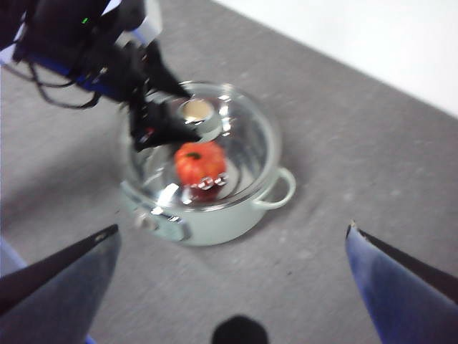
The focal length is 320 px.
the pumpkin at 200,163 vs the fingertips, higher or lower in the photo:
higher
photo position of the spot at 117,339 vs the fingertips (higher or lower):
lower
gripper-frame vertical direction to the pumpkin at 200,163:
down
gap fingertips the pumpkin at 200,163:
13.9 inches
